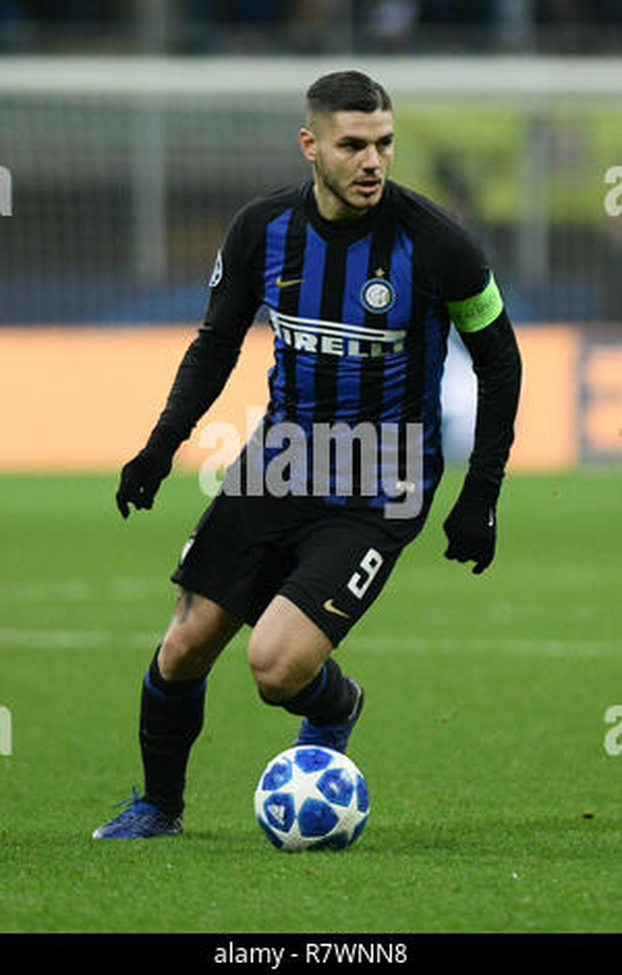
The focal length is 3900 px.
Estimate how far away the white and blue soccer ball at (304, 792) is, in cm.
1053.9
